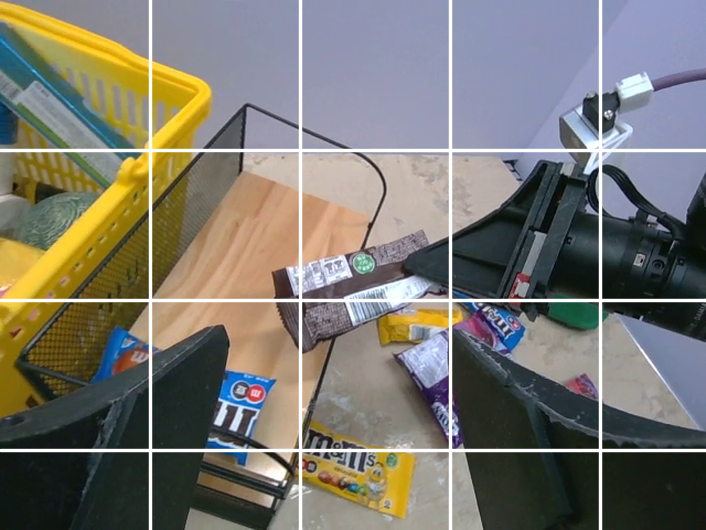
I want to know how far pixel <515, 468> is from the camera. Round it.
About 4 inches from the camera.
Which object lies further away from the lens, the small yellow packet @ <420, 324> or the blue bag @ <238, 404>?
The small yellow packet, I'd say.
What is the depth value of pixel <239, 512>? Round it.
Maybe 15 inches.
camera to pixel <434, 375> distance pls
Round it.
The camera is 22 inches from pixel <434, 375>.
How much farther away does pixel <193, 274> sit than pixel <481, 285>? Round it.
by 3 inches
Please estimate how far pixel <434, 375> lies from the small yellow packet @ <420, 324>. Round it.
It's about 3 inches.
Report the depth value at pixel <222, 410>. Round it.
Roughly 11 inches from the viewpoint.
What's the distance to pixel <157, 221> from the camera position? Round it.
13 inches or so.
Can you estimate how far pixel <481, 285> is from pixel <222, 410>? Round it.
I get 8 inches.
